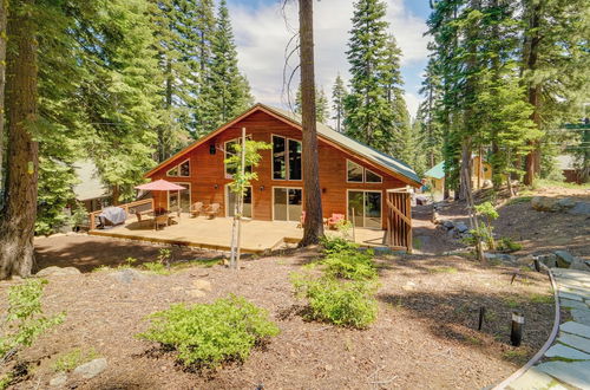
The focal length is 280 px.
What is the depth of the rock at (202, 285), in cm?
469.7
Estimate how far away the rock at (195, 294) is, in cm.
432.0
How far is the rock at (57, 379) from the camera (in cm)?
248.6
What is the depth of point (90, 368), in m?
2.61
